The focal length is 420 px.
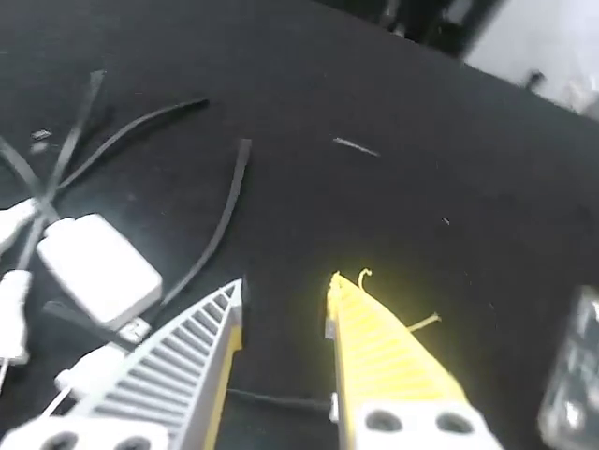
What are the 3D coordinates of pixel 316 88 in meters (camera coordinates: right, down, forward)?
(0.021, -0.099, 0.325)

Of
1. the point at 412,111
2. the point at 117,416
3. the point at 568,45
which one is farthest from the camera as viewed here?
the point at 568,45

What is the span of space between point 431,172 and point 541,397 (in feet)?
0.506

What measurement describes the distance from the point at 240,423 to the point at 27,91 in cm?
22.0

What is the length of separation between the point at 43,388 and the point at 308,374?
0.113 meters

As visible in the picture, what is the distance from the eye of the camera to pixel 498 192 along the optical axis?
313 millimetres

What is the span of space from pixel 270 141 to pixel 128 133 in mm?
88

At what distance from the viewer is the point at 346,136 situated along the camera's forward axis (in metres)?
0.304

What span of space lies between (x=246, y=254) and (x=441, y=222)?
13.5 cm

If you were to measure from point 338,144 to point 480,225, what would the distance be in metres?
0.111

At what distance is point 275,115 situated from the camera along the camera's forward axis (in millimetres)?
296

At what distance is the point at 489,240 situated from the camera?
0.933 ft

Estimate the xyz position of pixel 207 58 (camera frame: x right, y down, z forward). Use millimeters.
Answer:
(-59, -116, 310)

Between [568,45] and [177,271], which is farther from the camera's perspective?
[568,45]

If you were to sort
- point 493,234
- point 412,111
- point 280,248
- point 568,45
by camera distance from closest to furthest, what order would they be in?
point 280,248 < point 493,234 < point 412,111 < point 568,45

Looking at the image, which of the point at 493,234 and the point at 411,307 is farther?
the point at 493,234

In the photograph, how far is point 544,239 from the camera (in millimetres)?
299

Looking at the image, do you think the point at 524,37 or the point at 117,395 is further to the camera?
the point at 524,37

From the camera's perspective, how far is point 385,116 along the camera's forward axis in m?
0.328

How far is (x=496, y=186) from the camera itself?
0.317 m

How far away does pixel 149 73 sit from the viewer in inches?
11.25

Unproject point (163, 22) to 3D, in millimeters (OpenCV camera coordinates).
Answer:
(-94, -147, 320)

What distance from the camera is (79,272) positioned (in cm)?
18.1
